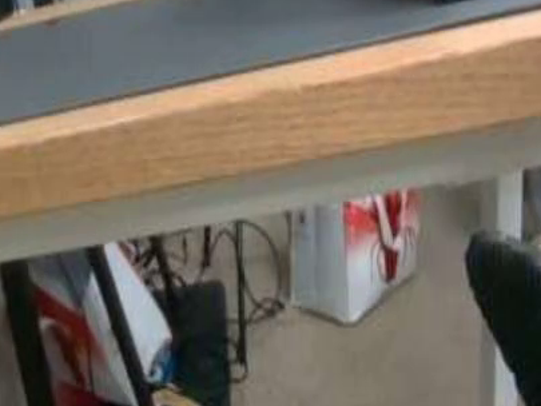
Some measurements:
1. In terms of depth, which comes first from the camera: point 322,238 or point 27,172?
point 27,172
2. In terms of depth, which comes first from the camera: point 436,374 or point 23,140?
point 23,140
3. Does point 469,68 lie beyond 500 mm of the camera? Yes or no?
no
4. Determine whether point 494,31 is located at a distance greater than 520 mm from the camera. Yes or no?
no
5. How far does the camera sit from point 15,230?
242 mm
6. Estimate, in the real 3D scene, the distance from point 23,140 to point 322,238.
1457 mm
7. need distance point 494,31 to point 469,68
18 mm
